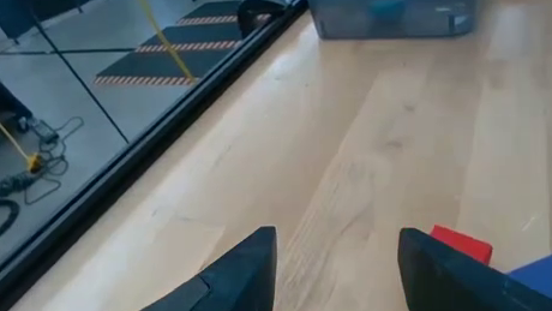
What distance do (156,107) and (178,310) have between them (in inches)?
100.76

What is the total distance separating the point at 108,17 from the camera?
15.287 feet

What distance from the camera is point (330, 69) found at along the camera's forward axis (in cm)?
41.0

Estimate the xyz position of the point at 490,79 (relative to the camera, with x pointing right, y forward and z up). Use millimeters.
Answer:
(182, 323, 64)

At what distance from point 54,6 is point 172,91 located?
314.2cm

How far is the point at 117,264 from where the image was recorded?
262 millimetres

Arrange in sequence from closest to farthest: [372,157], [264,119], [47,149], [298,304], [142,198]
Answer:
[298,304] < [372,157] < [142,198] < [264,119] < [47,149]

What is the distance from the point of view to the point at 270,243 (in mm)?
93

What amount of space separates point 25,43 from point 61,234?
16.412 feet

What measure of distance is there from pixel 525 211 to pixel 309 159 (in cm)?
14.9

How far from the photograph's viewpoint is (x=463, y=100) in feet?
1.013

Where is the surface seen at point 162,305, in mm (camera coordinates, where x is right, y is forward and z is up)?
(-19, 64, -25)

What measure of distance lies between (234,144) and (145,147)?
0.252ft

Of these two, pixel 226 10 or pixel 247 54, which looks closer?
pixel 247 54

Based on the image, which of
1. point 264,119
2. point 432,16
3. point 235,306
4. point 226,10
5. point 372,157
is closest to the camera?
point 235,306

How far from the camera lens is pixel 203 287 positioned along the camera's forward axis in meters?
0.070

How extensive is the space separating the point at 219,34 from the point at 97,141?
4.640 ft

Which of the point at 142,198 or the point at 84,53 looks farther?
the point at 84,53

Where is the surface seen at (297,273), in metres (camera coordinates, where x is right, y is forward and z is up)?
(0.012, 0.218, -0.067)

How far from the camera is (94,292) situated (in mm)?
248

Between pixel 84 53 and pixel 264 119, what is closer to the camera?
pixel 264 119

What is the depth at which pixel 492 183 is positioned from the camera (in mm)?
232

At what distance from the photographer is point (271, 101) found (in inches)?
15.26
